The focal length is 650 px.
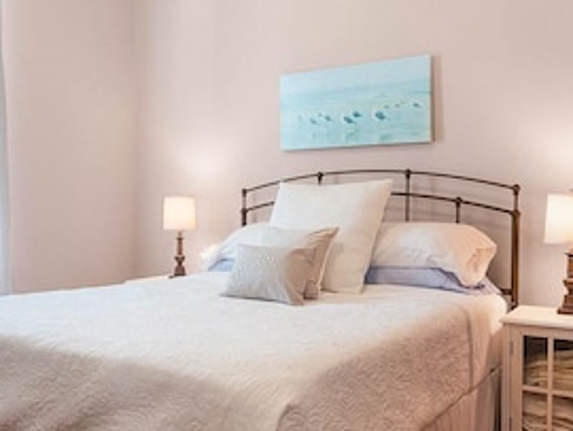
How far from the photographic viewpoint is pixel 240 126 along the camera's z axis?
12.9 feet

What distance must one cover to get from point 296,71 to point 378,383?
2.35 meters

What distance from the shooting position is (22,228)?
11.7 ft

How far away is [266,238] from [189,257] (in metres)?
1.55

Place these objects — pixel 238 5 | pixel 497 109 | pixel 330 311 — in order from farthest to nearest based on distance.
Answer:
pixel 238 5 > pixel 497 109 > pixel 330 311

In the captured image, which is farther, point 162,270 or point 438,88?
point 162,270

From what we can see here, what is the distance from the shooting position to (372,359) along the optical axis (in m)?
1.74

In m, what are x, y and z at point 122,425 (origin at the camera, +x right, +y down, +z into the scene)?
(-0.40, 0.51, 1.54)

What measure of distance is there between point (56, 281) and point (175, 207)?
0.86m

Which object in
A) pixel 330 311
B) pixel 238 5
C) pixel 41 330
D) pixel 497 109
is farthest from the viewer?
pixel 238 5

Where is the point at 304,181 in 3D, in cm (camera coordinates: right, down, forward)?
(8, -19, 368)

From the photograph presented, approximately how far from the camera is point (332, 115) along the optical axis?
3573mm

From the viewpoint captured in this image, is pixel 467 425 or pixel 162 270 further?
pixel 162 270

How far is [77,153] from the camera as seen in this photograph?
3.94 m

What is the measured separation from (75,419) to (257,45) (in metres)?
2.73

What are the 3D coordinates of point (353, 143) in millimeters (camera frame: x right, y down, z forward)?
(337, -383, 3524)

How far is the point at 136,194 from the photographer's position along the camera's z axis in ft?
14.4

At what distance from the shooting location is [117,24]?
4.24 m

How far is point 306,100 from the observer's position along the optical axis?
3.64 m

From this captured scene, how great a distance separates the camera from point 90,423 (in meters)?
1.60

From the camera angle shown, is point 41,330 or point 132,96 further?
point 132,96

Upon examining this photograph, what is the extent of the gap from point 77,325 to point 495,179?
215cm

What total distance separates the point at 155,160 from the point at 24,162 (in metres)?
0.95
